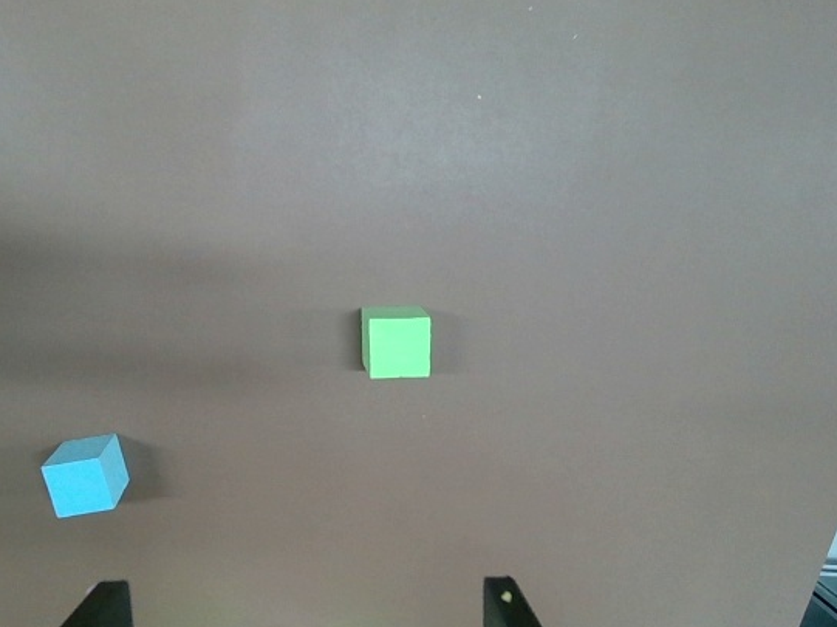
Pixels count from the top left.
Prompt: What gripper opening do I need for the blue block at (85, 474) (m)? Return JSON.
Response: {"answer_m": 0.079}

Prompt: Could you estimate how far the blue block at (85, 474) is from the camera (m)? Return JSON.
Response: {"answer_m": 0.589}

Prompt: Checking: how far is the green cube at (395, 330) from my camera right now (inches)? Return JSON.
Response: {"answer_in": 22.3}

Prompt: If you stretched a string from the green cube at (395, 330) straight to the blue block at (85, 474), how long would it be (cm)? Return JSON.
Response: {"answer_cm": 33.5}

